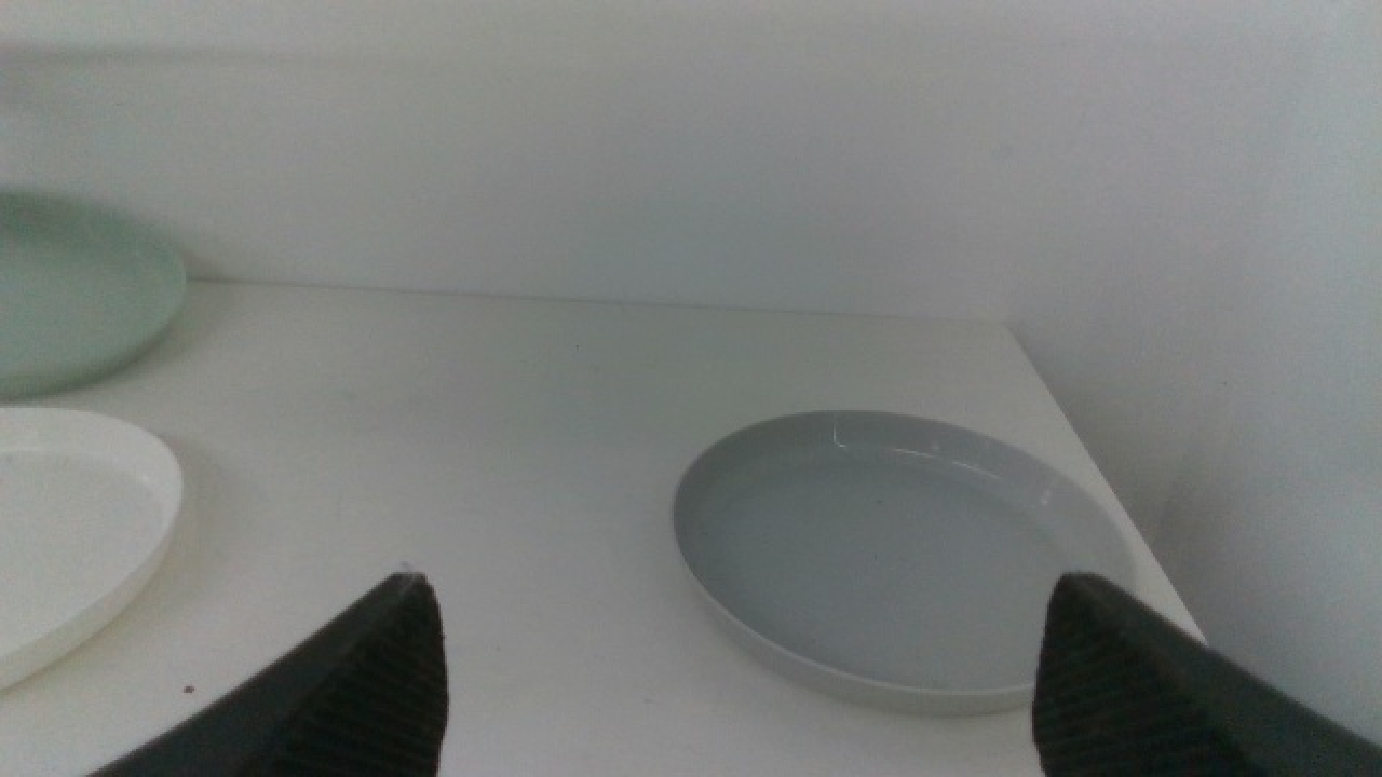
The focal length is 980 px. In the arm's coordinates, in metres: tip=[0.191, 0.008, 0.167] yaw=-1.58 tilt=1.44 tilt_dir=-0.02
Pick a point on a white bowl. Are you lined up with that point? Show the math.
White bowl: pixel (63, 538)
Going straight down, the gripper lands: below the image
Offset right in the image ≈ -0.240 m
Offset up in the image ≈ 0.220 m
Image right, in the arm's axes = (cos(yaw), sin(yaw)) = (cos(-1.58), sin(-1.58)) = (-0.009, -1.000)
Image up, in the arm's axes = (-sin(yaw), cos(yaw)) = (1.000, -0.009)
Move = offset right · image right + offset up · image up = -0.240 · (-0.009, -1.000) + 0.220 · (1.000, -0.009) = (0.222, 0.238) m
Goal = tip + move = (0.191, 0.008) + (0.222, 0.238) = (0.413, 0.246) m
Length of the move = √(0.222² + 0.238²) = 0.325 m
Lined up (within 0.02 m)? 0.325 ≥ 0.02, so no
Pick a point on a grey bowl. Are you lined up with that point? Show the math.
Grey bowl: pixel (897, 549)
Going straight down, the gripper lands: below the image
Offset right in the image ≈ 0.094 m
Offset up in the image ≈ 0.244 m
Image right, in the arm's axes = (cos(yaw), sin(yaw)) = (cos(-1.58), sin(-1.58)) = (-0.009, -1.000)
Image up, in the arm's axes = (-sin(yaw), cos(yaw)) = (1.000, -0.009)
Move = offset right · image right + offset up · image up = 0.094 · (-0.009, -1.000) + 0.244 · (1.000, -0.009) = (0.243, -0.096) m
Goal = tip + move = (0.191, 0.008) + (0.243, -0.096) = (0.434, -0.088) m
Length of the move = √(0.243² + (-0.096)²) = 0.261 m
Lined up (within 0.02 m)? 0.261 ≥ 0.02, so no
